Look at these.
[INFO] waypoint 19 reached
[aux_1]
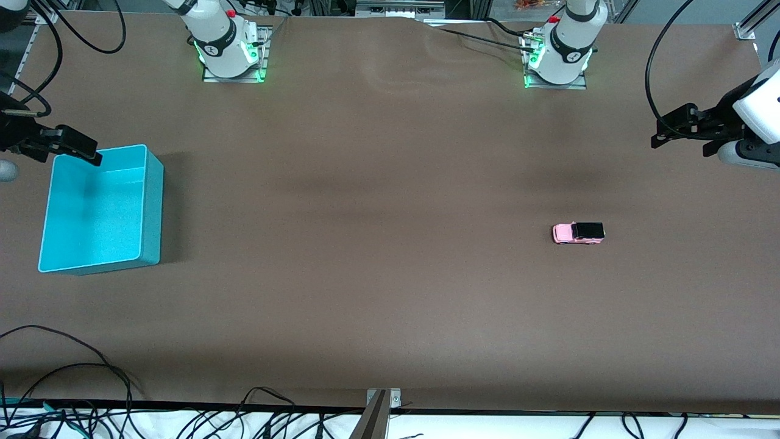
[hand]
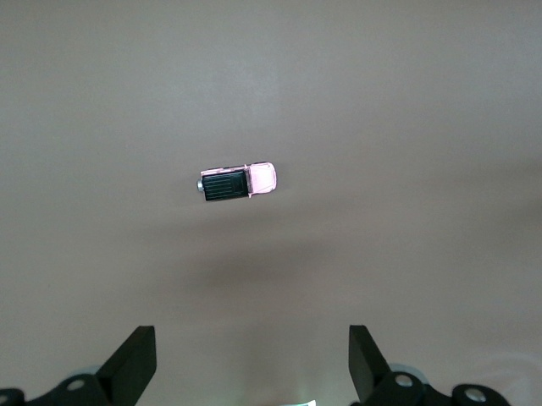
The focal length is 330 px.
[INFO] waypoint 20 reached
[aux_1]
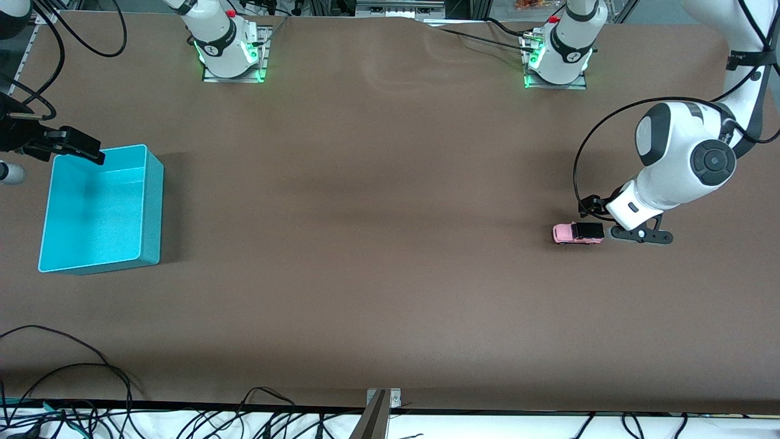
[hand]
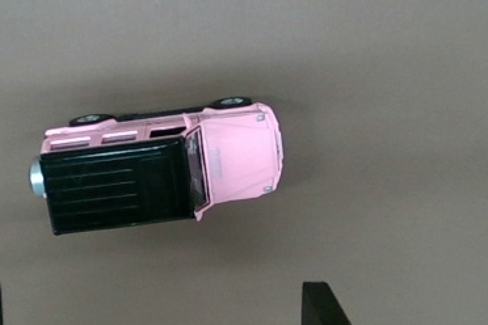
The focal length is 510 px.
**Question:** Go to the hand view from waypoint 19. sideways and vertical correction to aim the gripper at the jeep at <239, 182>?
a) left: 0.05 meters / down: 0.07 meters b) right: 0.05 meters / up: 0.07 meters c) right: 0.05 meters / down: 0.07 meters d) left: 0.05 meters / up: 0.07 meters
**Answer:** d

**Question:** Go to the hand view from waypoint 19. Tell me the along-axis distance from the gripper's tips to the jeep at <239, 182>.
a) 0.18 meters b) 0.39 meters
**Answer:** b

